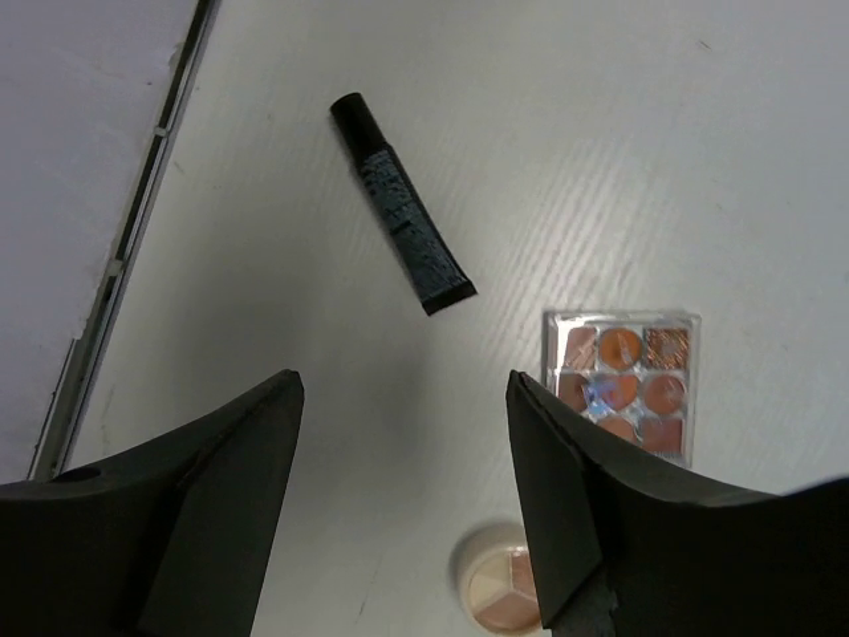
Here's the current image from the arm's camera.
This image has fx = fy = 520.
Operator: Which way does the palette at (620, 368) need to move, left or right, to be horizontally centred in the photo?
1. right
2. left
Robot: 2
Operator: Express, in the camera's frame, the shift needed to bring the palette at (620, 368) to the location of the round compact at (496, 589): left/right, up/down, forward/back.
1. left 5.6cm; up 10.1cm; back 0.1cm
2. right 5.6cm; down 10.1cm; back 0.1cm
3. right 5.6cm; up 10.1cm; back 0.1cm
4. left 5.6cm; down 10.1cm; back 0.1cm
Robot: 4
